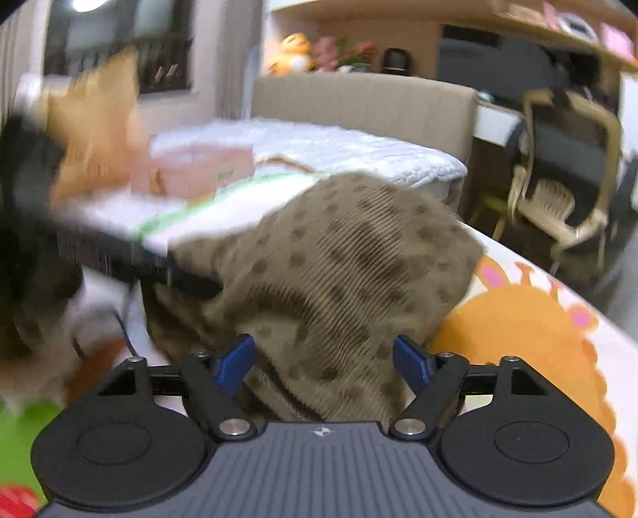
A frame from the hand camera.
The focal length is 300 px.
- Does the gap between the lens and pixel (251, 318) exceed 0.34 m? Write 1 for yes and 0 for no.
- 0
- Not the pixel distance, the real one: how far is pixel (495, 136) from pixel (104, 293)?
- 1.413 m
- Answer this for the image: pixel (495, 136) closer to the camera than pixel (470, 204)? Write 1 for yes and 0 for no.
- 1
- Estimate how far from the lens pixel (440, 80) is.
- 1.329 m
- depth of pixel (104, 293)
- 0.241 m
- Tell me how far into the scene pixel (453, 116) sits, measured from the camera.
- 1.081 m
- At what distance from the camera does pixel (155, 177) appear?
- 0.456 m
